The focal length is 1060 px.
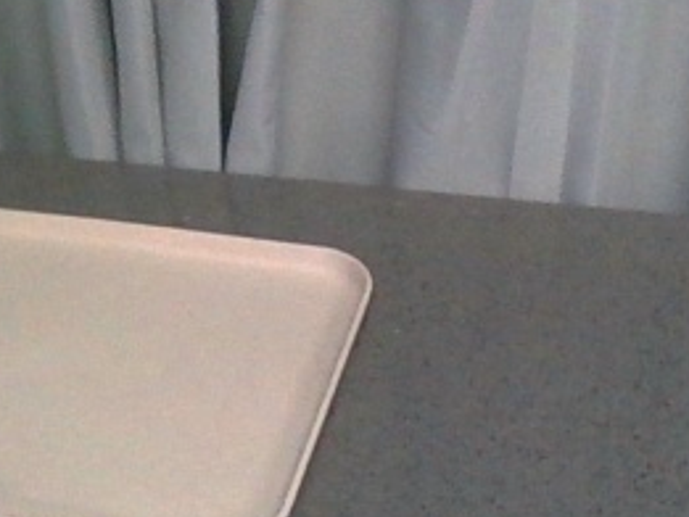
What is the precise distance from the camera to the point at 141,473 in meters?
0.452

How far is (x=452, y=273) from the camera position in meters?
0.594

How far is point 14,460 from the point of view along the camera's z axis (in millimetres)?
458

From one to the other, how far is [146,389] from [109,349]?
0.040 metres

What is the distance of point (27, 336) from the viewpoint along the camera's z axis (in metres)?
0.540

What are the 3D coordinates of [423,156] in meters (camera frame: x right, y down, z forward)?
(0.049, -0.062, 0.650)

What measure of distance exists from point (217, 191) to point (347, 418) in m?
0.243

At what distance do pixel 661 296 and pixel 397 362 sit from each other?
0.157 metres

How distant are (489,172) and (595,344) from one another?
6.10 inches

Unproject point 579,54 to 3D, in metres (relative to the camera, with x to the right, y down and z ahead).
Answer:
(0.133, -0.116, 0.598)

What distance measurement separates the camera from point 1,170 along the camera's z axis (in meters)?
0.709

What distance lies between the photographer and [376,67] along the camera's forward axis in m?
0.646

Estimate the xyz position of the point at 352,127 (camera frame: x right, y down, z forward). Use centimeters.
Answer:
(0.5, -8.3, 67.4)

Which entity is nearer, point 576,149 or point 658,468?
point 658,468

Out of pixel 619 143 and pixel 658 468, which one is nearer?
pixel 658 468

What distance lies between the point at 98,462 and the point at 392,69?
1.001 feet

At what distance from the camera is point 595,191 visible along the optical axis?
2.130 feet

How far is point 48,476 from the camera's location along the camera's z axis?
0.450m

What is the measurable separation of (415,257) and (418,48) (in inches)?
4.78

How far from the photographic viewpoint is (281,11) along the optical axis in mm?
626
